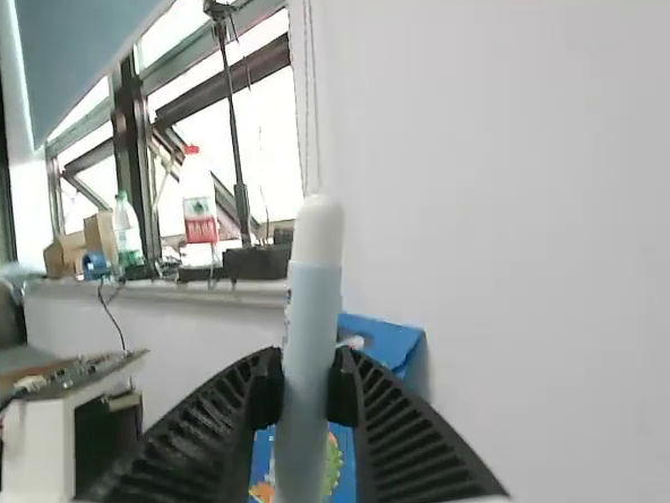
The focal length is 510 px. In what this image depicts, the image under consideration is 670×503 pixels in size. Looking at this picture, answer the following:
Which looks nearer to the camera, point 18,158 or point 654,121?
point 654,121

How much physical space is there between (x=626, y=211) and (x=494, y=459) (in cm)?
27.8

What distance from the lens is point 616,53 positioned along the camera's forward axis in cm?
42.3

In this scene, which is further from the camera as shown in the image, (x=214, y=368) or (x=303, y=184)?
(x=214, y=368)

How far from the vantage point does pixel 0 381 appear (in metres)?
1.361

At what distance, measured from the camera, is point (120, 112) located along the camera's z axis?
5.240 feet

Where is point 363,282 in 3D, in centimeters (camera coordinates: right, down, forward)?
(3.7, 4.0, 64.8)

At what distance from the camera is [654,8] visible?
0.402 m

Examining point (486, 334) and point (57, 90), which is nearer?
point (486, 334)

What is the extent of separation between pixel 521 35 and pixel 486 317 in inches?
10.80

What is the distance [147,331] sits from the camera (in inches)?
45.47

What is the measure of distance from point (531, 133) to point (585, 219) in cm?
9.6

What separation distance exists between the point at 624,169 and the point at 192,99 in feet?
3.757

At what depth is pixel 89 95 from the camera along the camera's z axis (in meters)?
1.792

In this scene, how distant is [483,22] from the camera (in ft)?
1.686

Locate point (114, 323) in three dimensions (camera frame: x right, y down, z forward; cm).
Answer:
(-56.2, 18.4, 131.2)

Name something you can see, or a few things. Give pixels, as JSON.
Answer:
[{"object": "marker", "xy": [308, 316]}]

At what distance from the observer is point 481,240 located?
1.711ft
